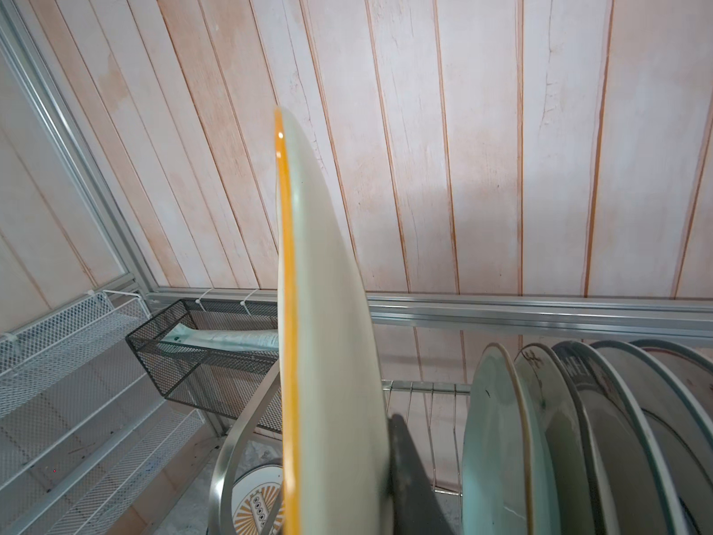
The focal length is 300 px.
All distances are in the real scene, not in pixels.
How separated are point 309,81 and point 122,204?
467 mm

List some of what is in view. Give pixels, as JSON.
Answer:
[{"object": "racked plates", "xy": [603, 440]}]

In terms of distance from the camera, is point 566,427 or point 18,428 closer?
point 566,427

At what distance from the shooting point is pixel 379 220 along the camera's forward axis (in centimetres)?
41.1

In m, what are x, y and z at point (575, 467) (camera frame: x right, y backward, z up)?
(0.053, -0.072, -0.045)

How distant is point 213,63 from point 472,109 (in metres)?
0.347

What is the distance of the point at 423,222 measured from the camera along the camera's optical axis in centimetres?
38.6

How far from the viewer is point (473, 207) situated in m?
0.354

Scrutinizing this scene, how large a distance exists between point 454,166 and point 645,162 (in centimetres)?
17.3

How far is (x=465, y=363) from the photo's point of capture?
447 mm

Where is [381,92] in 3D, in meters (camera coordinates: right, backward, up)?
(0.029, -0.342, 0.190)

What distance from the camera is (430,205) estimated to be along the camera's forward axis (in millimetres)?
373

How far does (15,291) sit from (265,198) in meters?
0.424

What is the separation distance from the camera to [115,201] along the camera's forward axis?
1.925 feet

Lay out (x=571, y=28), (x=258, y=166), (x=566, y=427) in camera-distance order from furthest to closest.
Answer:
(x=258, y=166) → (x=571, y=28) → (x=566, y=427)

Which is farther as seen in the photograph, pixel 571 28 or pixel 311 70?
pixel 311 70

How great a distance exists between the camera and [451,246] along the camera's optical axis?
385 mm

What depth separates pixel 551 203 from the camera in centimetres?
32.0
